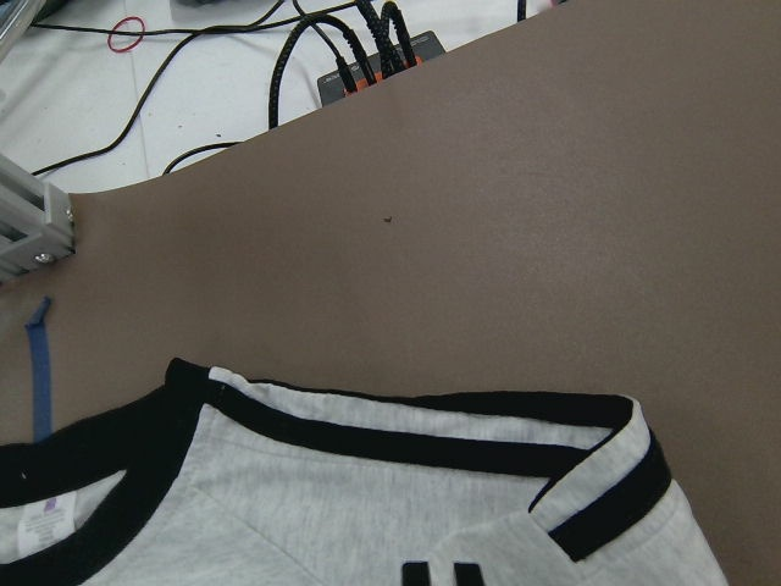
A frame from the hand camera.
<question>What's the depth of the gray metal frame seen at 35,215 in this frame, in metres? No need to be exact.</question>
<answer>0.27 m</answer>
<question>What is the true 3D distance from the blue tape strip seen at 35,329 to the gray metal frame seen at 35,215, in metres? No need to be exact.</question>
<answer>0.06 m</answer>
